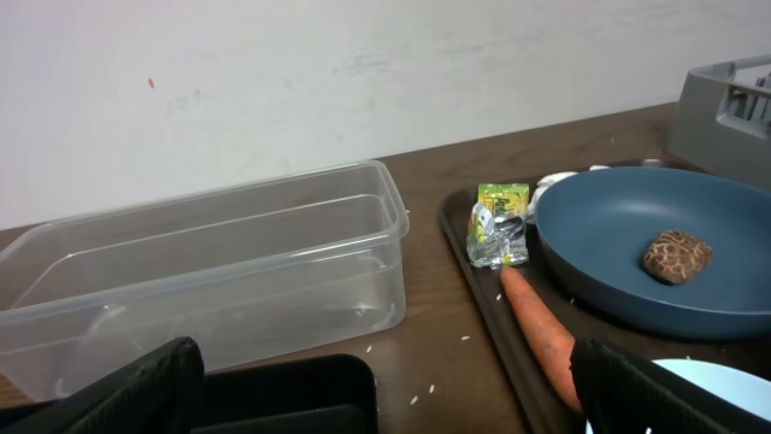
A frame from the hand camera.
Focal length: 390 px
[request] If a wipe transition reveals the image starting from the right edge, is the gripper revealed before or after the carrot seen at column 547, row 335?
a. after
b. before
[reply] a. after
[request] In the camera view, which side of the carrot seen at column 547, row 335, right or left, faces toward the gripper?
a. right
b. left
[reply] b. left
